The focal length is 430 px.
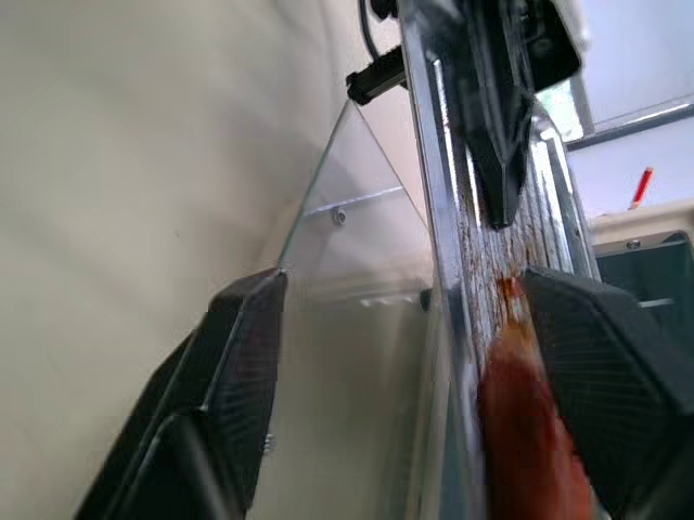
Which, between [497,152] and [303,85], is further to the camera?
[303,85]

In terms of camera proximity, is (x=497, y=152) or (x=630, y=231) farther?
(x=630, y=231)

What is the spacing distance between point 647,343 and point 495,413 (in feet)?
0.113

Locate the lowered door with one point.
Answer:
[347,272]

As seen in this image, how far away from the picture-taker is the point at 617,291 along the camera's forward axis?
0.250 ft

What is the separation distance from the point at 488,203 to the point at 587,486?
7.8 cm

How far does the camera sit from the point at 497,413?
0.088m

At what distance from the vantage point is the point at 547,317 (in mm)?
87

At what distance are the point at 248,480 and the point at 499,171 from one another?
10.7cm

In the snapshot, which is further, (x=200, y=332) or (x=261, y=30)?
(x=261, y=30)

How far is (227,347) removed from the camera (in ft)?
0.214

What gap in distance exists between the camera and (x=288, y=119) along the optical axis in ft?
0.868

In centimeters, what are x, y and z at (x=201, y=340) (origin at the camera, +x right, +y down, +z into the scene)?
(-2.2, 1.3, 6.7)

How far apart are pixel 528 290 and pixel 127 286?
0.125 m

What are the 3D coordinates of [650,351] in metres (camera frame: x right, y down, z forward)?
(0.044, 0.013, 0.061)

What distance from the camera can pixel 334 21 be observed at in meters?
0.360

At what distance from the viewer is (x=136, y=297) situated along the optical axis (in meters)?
0.147

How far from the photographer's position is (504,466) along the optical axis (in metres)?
0.082
